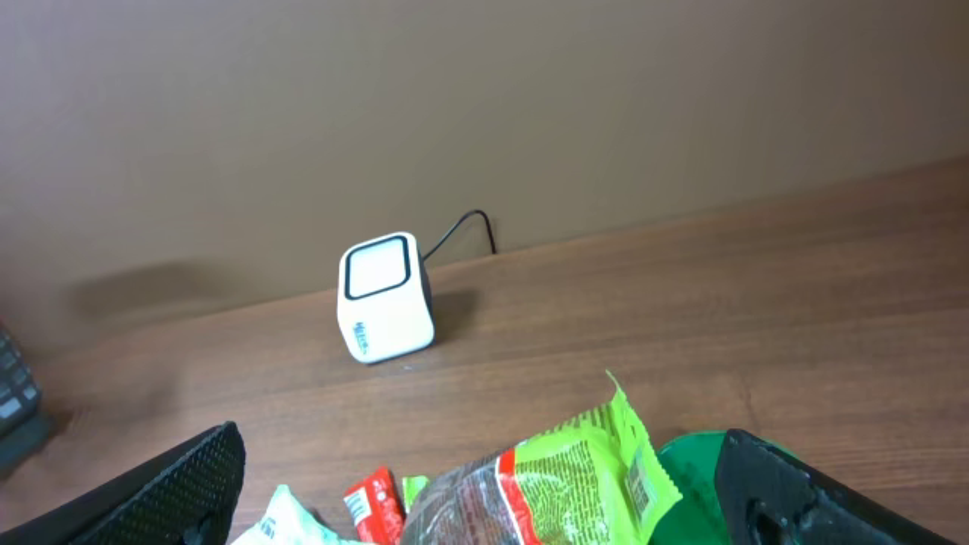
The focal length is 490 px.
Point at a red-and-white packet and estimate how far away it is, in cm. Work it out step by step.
Pixel: (371, 500)
Opposite edges: (353, 520), (398, 501)
Span in pixels = sqrt((398 - 353)**2 + (520 - 501)**2) = 49 px
True span ~ 3.1 cm
Distance = focal length * true span / span in pixels = 490 * 3.1 / 49 = 31.0 cm
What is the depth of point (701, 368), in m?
0.358
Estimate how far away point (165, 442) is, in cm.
48.0
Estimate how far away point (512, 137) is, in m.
0.569
